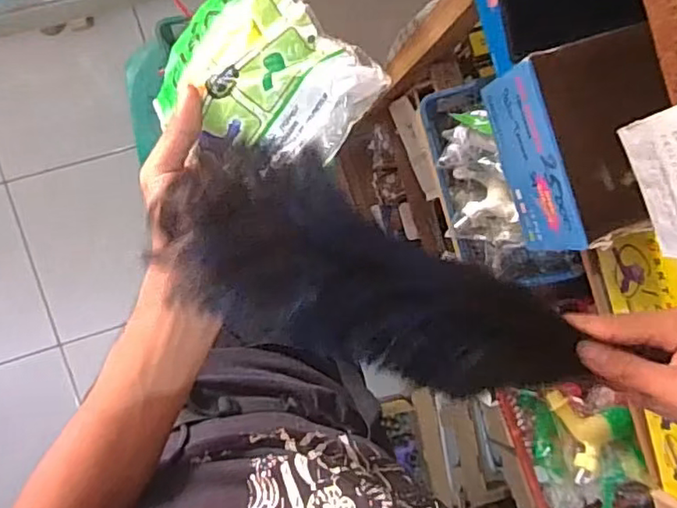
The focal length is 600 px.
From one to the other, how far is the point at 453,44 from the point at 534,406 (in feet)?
1.730

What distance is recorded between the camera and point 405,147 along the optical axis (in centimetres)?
115.8

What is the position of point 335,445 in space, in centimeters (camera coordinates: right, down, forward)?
(-0.2, 14.5, 45.7)

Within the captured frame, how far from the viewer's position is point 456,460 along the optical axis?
1428 millimetres

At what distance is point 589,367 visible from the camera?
38.9cm

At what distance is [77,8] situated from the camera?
141.2cm

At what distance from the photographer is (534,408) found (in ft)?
2.589

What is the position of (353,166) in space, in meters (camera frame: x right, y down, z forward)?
(0.038, -0.208, 1.439)

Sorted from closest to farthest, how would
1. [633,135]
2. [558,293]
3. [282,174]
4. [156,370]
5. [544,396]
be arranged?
[282,174]
[156,370]
[633,135]
[544,396]
[558,293]

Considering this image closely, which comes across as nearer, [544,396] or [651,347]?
[651,347]

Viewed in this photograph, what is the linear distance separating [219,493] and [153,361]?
0.321 ft

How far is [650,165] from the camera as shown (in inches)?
17.96

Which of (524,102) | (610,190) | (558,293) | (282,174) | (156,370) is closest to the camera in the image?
(282,174)

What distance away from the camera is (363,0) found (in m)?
1.580

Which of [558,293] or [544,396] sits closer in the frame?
[544,396]

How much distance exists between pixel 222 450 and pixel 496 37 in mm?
471

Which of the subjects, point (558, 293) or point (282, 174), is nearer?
point (282, 174)

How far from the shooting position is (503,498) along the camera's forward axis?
135.5cm

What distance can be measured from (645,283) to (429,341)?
309mm

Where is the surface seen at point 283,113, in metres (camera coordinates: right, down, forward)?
(-0.033, -0.085, 0.368)

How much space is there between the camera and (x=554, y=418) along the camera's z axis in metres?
0.772

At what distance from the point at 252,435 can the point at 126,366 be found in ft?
0.346

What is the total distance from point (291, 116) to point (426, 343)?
165 mm
